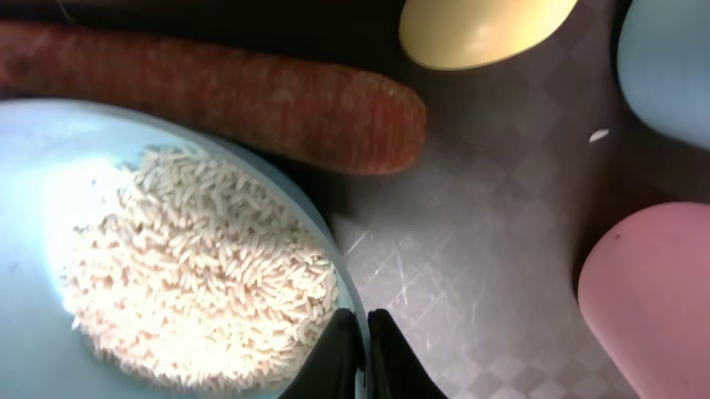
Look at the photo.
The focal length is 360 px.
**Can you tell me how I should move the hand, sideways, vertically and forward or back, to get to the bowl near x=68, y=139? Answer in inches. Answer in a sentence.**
For the jaws to reach the bowl near x=68, y=139, they need to travel 3.1 in left, 1.7 in up and 1.0 in forward.

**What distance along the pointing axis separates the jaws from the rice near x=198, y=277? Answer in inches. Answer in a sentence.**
In the gripper's forward direction, the gap from the tips to the rice near x=198, y=277 measures 0.9 in.

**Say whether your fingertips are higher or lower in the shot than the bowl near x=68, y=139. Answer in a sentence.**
In the shot, the fingertips appear lower than the bowl near x=68, y=139.

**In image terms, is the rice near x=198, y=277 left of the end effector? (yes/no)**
Yes.

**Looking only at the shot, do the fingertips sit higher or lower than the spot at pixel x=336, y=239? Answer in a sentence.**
In the shot, the fingertips appear lower than the spot at pixel x=336, y=239.

